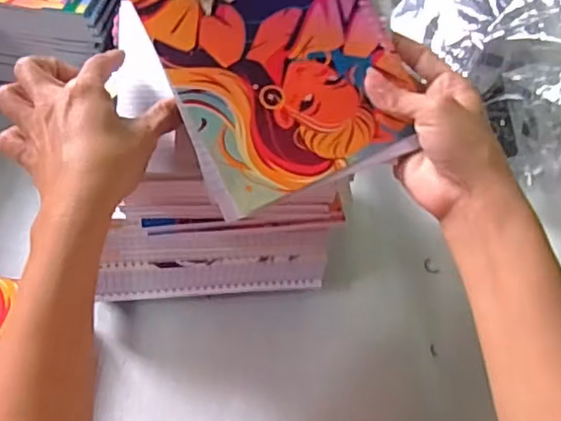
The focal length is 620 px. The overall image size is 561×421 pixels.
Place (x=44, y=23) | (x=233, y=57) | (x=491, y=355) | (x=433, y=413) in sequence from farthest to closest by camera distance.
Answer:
(x=44, y=23) > (x=433, y=413) > (x=233, y=57) > (x=491, y=355)

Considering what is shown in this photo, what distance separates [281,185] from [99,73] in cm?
13.1

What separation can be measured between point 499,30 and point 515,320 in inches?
11.24

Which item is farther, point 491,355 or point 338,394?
point 338,394

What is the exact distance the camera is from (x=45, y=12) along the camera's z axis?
59.5 cm

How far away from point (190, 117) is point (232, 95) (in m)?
0.03

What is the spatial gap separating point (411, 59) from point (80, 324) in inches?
10.69

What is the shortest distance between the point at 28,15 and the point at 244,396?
42.2 centimetres

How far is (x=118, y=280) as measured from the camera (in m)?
0.48

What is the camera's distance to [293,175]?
38.7 centimetres

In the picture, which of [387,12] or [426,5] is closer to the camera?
[387,12]

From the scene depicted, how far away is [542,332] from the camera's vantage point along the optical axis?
1.115 feet

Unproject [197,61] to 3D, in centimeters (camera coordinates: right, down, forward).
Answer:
(-5.4, -9.7, 39.4)

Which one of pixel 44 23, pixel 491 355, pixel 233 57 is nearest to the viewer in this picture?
pixel 491 355

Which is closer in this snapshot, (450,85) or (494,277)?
(494,277)

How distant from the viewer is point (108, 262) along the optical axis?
47.4cm

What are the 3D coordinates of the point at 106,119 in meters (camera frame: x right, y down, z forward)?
(-0.098, -0.051, 0.343)

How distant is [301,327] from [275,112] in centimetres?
20.7

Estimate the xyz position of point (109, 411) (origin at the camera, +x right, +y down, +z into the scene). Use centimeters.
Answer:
(-12.8, 15.0, 46.4)

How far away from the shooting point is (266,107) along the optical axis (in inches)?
15.58

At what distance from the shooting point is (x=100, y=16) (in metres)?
0.60

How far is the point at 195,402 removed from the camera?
476mm

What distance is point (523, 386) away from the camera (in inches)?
13.28
